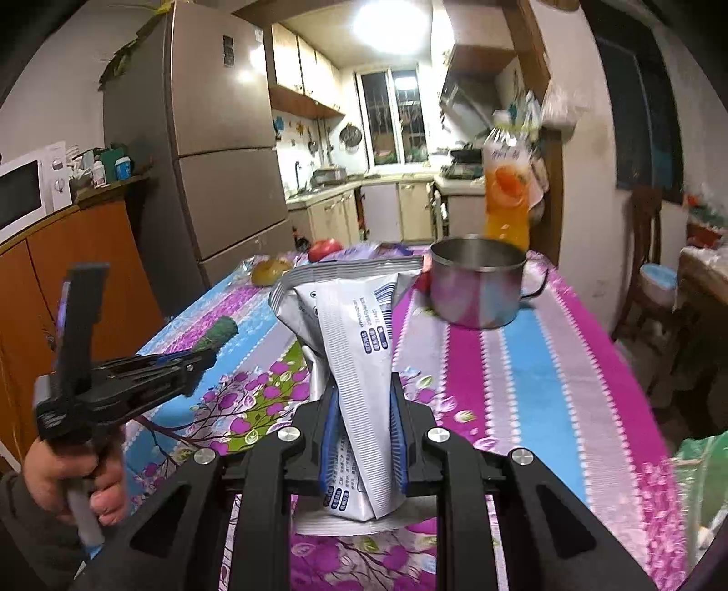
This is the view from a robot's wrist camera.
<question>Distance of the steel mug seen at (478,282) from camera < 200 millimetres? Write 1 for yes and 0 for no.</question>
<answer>0</answer>
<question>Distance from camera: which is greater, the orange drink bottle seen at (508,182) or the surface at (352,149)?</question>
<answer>surface at (352,149)</answer>
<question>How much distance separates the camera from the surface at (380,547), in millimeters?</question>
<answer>139</answer>
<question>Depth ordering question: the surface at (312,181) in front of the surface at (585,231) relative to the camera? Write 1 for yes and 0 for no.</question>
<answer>0</answer>
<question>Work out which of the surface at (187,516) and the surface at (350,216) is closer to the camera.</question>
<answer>surface at (187,516)</answer>
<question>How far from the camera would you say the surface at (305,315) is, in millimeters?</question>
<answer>127</answer>
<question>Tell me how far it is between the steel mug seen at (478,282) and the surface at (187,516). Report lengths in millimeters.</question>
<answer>335</answer>
